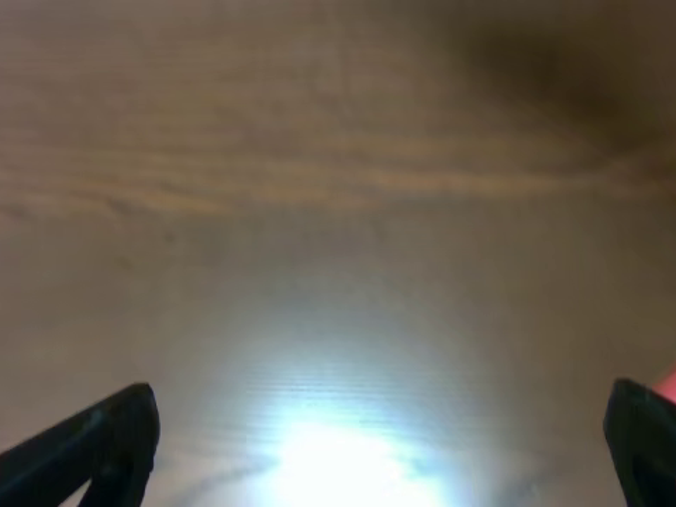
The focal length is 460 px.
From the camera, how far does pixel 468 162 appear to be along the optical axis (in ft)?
0.996

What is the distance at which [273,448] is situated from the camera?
12.91 inches

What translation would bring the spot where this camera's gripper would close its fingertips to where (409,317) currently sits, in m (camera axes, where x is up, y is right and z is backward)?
(-0.009, 0.041, -0.216)

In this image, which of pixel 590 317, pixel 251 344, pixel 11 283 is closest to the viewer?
pixel 590 317

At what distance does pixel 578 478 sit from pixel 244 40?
0.380 meters

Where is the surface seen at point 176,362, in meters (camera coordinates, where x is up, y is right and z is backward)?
(-0.079, -0.115, -0.340)

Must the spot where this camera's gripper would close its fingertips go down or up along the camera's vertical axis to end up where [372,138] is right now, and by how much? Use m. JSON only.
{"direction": "up", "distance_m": 0.114}

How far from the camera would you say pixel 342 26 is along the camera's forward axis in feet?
1.043

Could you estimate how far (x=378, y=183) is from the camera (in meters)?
0.314

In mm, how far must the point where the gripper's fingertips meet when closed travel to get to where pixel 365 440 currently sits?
242

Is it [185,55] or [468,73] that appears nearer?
[468,73]

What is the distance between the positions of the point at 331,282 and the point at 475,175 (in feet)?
0.402

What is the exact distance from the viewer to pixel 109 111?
0.349 metres

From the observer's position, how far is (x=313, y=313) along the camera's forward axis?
0.323m

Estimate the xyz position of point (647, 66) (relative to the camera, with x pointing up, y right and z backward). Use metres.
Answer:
(0.124, 0.204, -0.283)

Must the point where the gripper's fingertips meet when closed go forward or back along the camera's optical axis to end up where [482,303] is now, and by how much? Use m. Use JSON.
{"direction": "forward", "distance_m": 0.208}

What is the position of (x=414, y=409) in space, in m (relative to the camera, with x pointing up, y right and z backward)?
(-0.107, 0.053, -0.311)

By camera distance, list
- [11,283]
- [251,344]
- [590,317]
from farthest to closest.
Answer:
[11,283]
[251,344]
[590,317]

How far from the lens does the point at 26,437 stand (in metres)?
0.362

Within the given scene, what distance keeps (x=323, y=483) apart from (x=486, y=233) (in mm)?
208

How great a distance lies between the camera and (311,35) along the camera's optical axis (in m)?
0.322

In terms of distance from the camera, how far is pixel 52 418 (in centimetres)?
35.8

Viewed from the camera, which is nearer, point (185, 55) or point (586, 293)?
point (586, 293)

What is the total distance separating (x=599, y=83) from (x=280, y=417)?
315mm

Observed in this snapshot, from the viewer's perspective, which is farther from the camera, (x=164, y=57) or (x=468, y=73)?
(x=164, y=57)

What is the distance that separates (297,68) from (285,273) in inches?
5.70

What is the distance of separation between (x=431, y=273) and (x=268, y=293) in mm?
115
